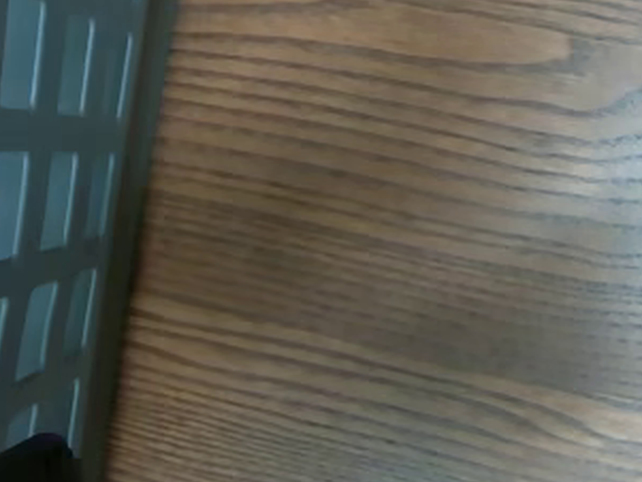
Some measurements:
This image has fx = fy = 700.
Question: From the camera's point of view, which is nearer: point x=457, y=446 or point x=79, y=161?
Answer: point x=79, y=161

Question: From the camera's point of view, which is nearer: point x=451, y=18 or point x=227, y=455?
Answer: point x=451, y=18

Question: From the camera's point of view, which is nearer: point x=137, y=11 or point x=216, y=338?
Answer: point x=137, y=11

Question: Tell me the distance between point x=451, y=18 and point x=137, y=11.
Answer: 102 millimetres

